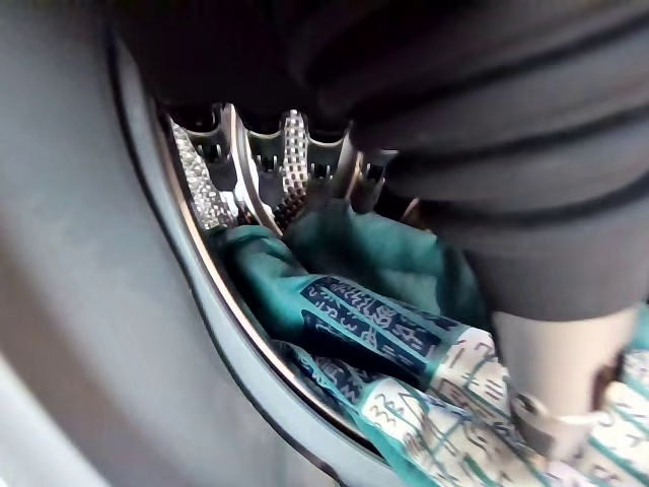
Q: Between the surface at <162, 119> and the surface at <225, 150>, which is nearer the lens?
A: Looks like the surface at <162, 119>.
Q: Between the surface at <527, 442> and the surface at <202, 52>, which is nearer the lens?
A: Looks like the surface at <202, 52>.
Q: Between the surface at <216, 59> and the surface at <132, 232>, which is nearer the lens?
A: Looks like the surface at <216, 59>.
